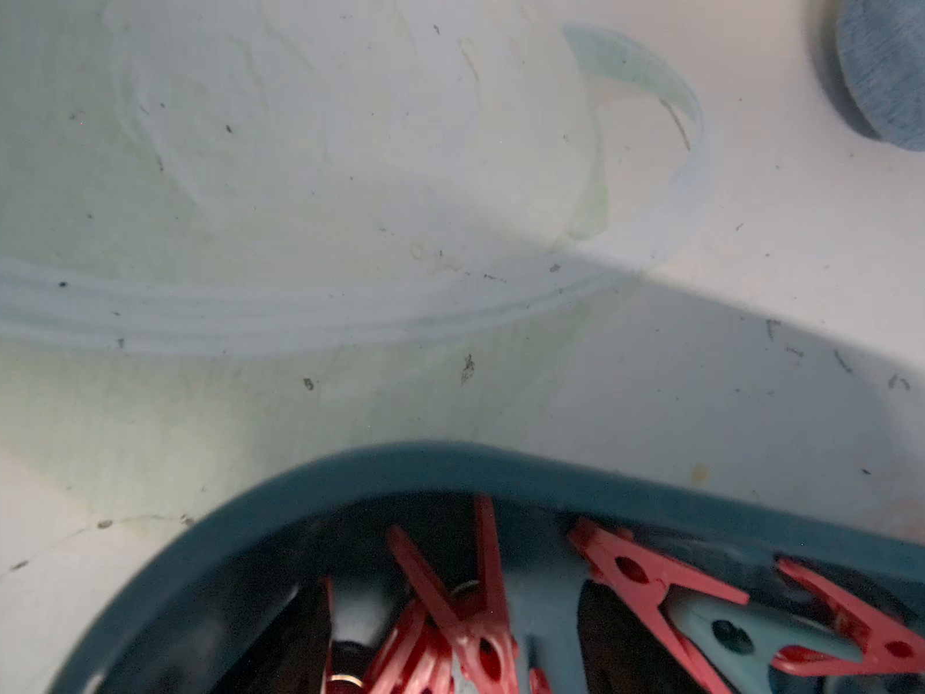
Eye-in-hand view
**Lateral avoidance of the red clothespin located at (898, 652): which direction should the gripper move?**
left

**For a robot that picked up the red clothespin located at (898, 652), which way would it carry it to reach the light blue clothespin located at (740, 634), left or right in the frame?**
left

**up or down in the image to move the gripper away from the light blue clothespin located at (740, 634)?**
up

